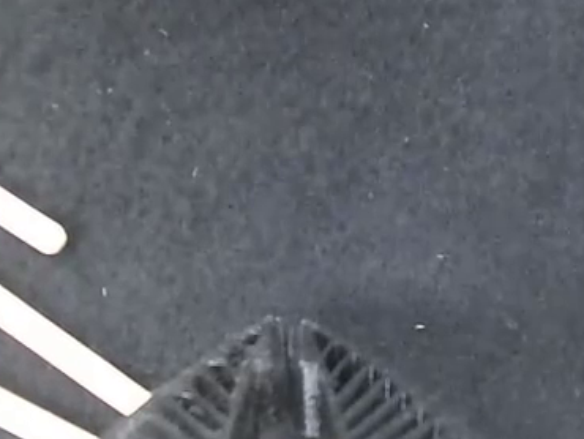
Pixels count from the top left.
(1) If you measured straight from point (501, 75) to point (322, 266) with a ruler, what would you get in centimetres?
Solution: 6 cm
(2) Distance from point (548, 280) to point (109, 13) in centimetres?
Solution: About 11 cm apart.
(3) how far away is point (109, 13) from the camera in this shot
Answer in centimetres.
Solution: Estimated at 16 cm.
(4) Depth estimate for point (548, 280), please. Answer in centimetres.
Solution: It's roughly 15 cm from the lens.
